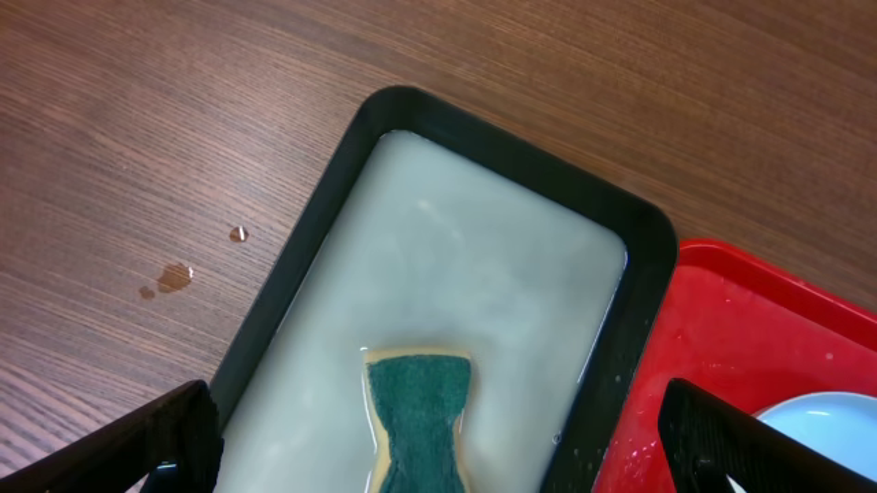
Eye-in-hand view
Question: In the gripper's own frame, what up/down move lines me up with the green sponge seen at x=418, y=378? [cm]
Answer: down: 8.2cm

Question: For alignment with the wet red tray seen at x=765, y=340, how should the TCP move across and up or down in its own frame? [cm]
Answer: right: 20.3cm; down: 10.0cm

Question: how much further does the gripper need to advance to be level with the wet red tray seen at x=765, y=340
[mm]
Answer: ~150mm

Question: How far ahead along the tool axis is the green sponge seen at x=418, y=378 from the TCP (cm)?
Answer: ~9.8cm

